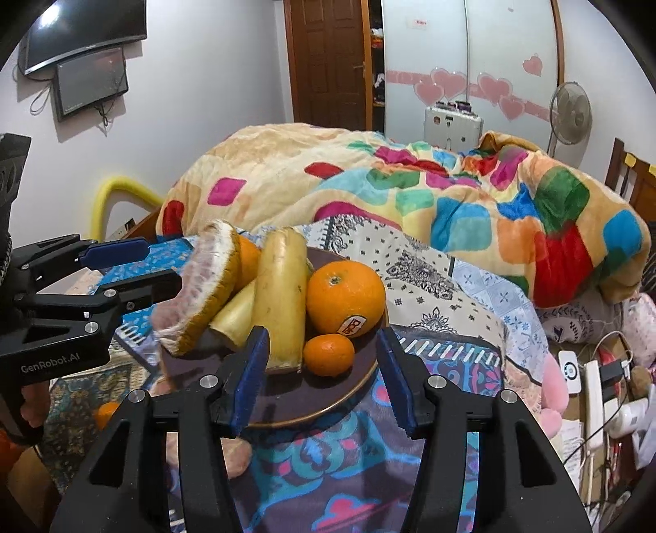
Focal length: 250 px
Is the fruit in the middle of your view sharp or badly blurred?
Fairly sharp
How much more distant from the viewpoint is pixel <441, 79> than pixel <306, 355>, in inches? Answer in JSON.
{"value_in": 43.0}
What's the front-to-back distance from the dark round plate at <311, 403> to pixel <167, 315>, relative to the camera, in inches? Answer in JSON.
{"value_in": 1.2}
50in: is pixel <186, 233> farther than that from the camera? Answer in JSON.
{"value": false}
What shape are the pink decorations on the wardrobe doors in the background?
Heart-shaped
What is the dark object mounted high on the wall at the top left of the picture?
A flat-screen TV
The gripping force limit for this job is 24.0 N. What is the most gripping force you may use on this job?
I may use at most 24.0 N of gripping force.
